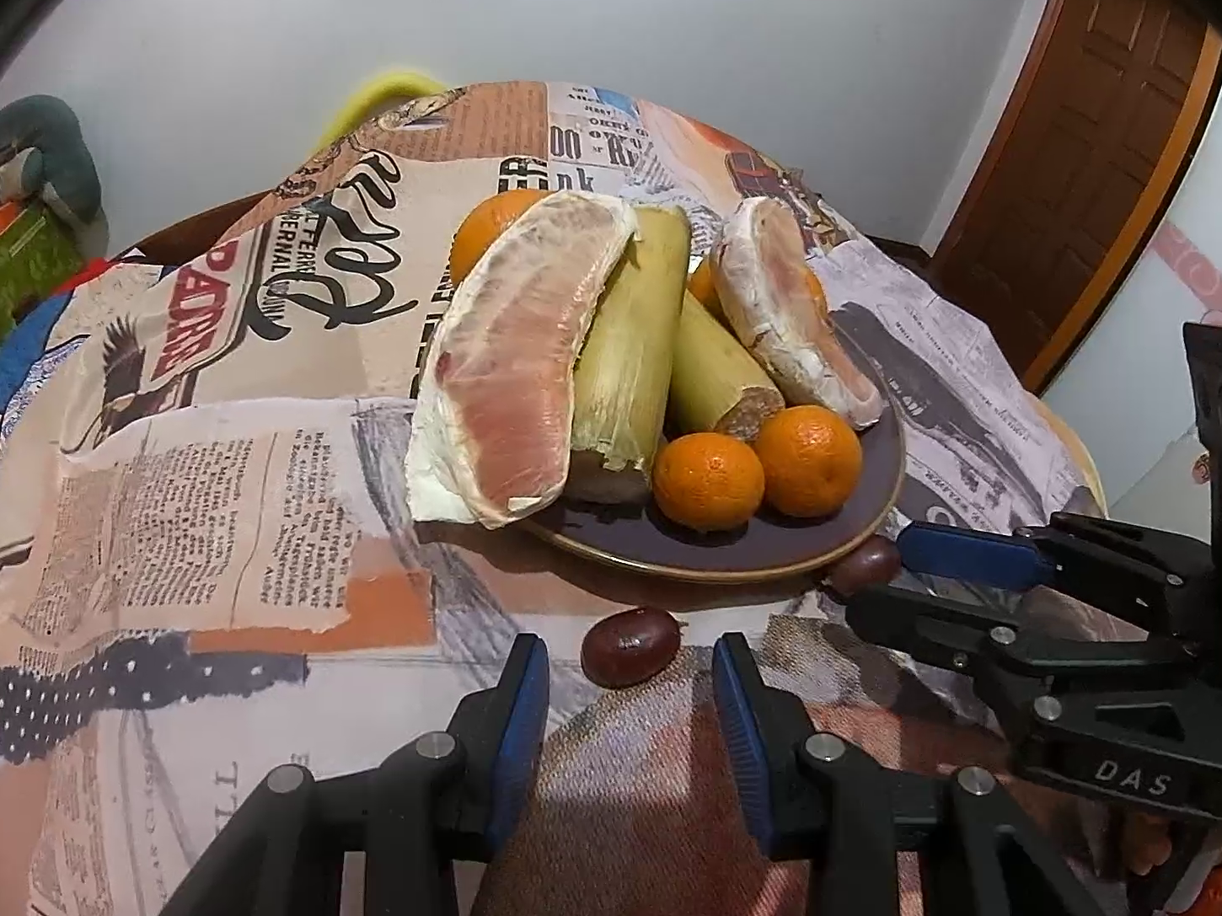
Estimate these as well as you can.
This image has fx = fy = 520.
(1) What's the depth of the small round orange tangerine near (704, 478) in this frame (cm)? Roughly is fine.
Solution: 14cm from the camera.
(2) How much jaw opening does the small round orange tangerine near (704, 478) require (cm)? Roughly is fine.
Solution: Looks like 3cm.
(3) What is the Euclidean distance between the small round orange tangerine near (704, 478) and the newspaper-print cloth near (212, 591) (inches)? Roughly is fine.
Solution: I get 6in.
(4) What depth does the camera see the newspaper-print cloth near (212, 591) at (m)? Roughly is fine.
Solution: Roughly 0.11m from the viewpoint.
